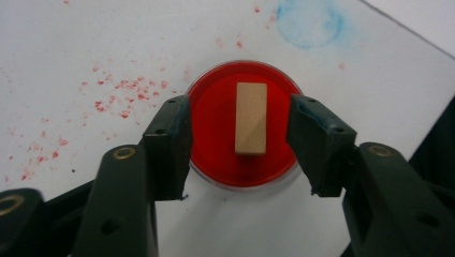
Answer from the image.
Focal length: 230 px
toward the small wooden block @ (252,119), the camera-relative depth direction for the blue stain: closer
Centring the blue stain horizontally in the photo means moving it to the left.
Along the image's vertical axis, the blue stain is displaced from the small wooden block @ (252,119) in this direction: up.
